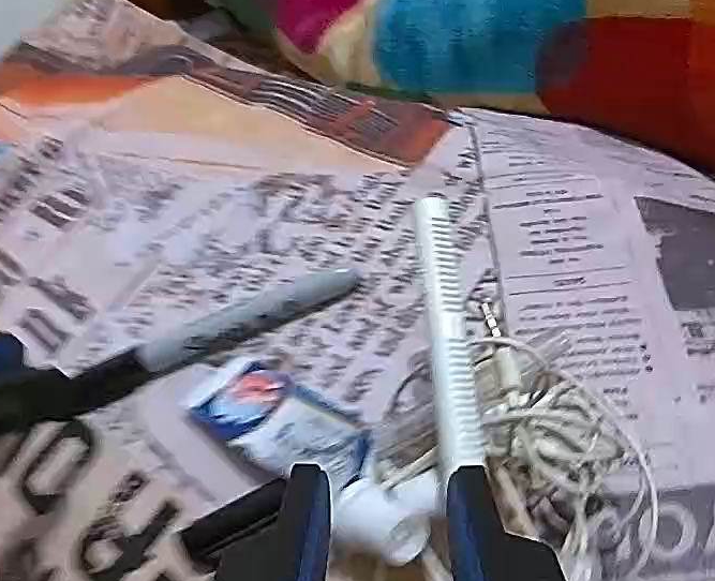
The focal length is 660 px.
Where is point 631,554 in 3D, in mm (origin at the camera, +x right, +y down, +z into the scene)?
(70, 67, 149)

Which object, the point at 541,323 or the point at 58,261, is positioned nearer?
the point at 541,323

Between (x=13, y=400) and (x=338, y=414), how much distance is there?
0.098m

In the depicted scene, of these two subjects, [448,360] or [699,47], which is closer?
[448,360]

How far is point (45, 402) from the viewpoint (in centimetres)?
19.1

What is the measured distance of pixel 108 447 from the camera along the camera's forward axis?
22.1cm

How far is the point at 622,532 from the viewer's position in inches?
6.03

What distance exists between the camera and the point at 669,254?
0.668ft

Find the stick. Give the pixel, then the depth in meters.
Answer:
[447, 346], 0.151 meters

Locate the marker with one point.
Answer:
(238, 319)

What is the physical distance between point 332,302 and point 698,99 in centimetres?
18.6

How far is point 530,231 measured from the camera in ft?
0.744

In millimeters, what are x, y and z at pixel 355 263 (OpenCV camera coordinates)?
(-1, -10, 242)

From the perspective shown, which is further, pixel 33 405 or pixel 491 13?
pixel 491 13

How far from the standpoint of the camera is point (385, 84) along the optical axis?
16.45 inches

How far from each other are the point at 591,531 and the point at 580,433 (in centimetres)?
2.9

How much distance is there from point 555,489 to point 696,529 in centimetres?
4.0

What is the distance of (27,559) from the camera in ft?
0.659

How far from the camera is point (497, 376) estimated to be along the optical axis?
18.9cm
